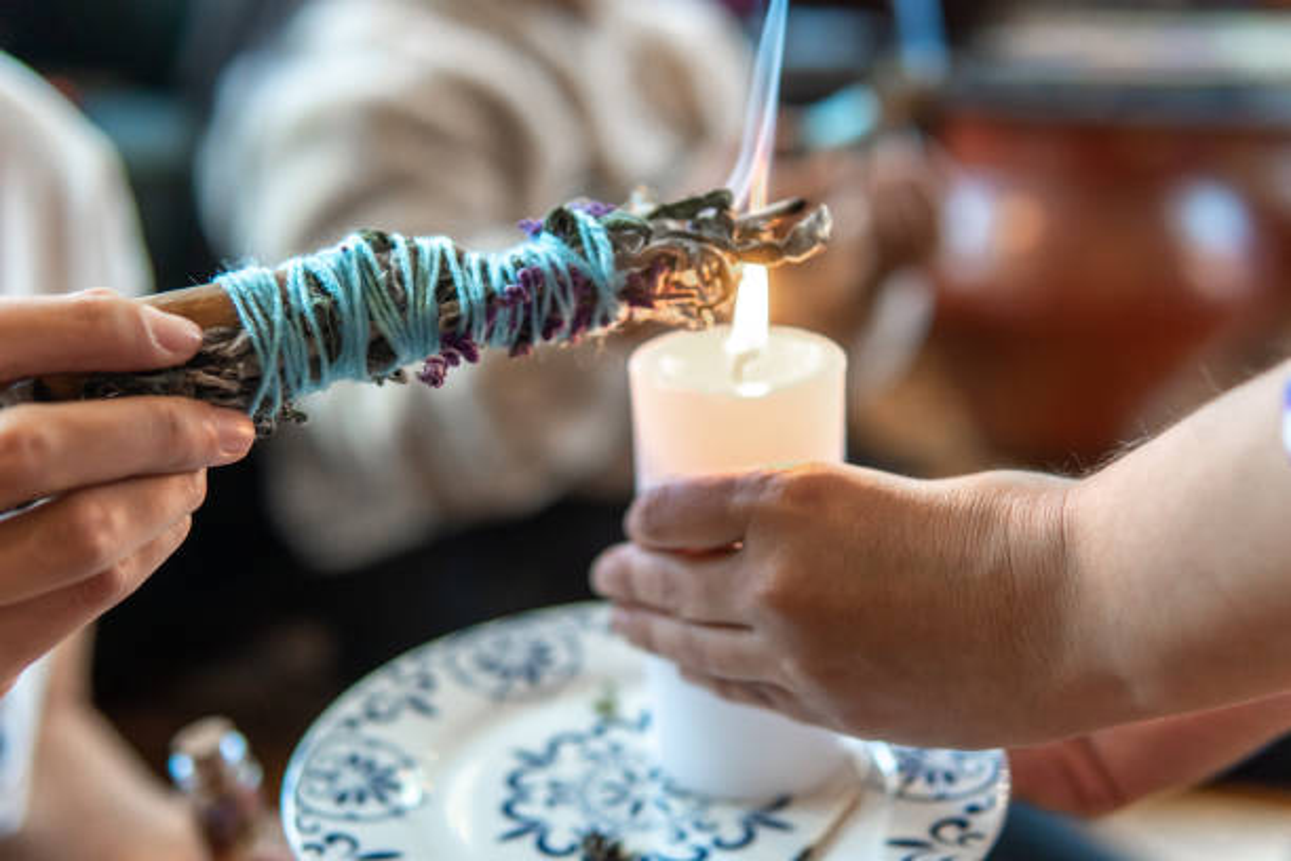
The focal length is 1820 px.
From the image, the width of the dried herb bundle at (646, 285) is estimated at 3.3 cm.
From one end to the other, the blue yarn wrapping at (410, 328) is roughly 9.3 cm.
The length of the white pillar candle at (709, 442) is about 13.3 cm.
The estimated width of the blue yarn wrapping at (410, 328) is 3.0 cm.
